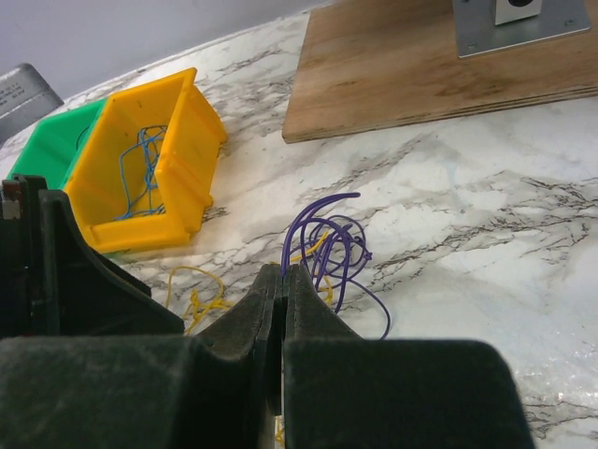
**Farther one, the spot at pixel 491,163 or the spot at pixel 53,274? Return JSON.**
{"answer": "spot at pixel 491,163"}

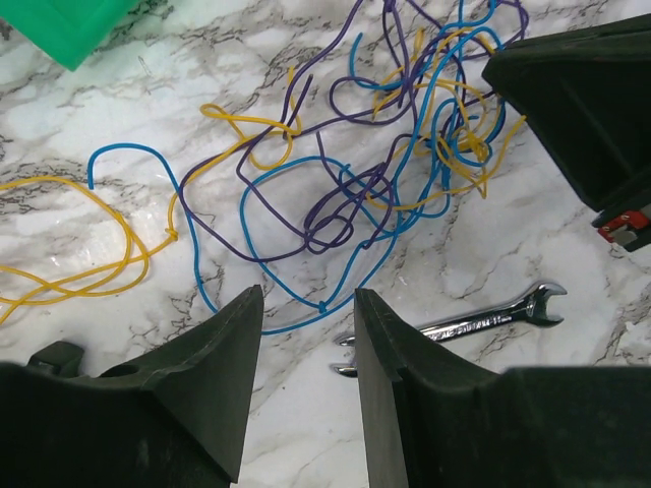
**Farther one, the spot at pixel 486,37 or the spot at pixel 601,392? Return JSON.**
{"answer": "spot at pixel 486,37"}

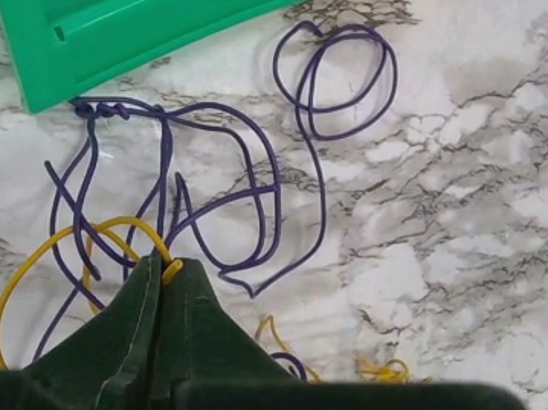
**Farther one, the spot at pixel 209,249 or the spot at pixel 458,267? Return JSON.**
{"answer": "spot at pixel 458,267"}

